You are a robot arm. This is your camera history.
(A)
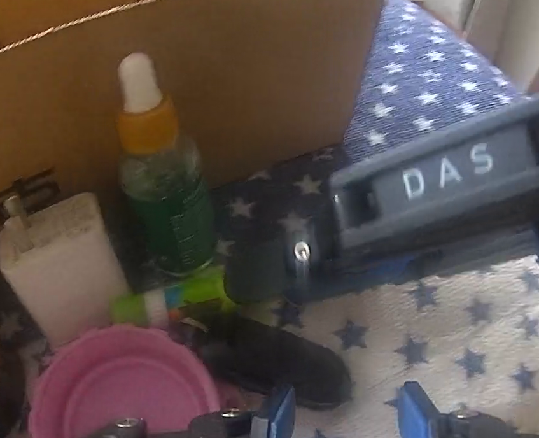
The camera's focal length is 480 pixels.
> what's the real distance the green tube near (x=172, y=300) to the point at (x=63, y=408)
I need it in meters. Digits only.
0.065
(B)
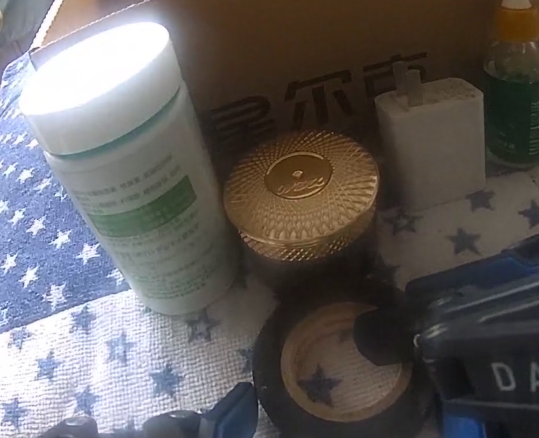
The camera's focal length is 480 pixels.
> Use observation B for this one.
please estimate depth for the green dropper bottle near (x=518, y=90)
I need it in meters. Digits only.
0.188
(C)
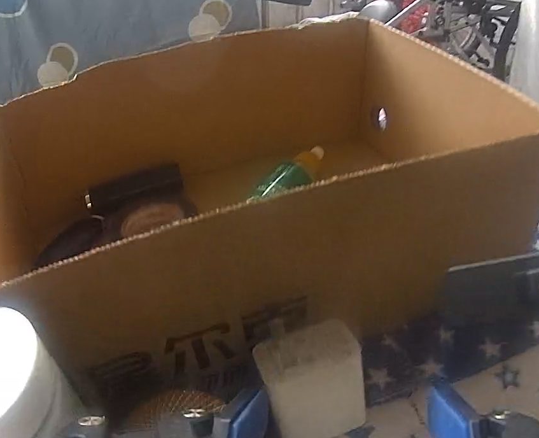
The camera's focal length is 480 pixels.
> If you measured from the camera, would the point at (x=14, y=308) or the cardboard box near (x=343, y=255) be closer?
point at (x=14, y=308)
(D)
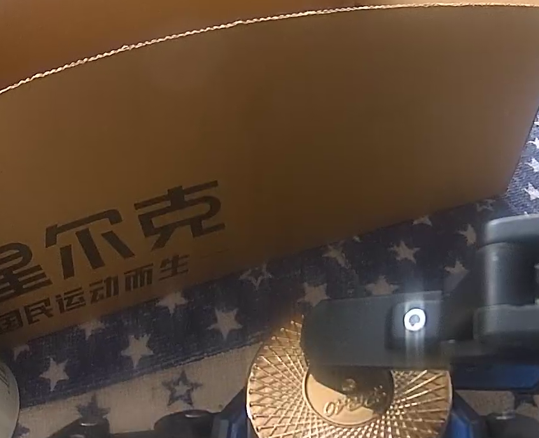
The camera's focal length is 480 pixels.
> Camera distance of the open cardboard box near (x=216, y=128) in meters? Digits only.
0.156
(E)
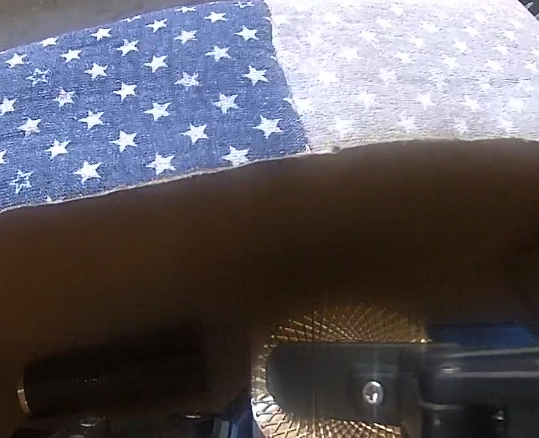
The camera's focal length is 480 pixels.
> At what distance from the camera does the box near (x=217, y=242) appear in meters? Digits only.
0.133
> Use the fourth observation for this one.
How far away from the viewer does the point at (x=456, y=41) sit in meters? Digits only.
0.160
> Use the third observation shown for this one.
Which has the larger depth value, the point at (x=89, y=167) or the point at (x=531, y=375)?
point at (x=89, y=167)
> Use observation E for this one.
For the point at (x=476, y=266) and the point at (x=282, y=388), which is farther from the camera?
point at (x=476, y=266)
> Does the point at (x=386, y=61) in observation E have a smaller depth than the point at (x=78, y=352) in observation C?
no
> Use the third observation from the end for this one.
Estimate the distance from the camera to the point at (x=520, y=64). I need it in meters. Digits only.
1.187
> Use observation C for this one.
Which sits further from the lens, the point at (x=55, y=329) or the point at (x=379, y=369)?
point at (x=379, y=369)
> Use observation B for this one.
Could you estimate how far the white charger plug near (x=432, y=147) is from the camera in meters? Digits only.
0.191
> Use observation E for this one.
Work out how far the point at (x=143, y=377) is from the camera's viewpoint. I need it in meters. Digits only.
0.169
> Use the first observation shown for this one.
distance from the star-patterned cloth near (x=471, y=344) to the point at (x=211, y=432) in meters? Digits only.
0.153
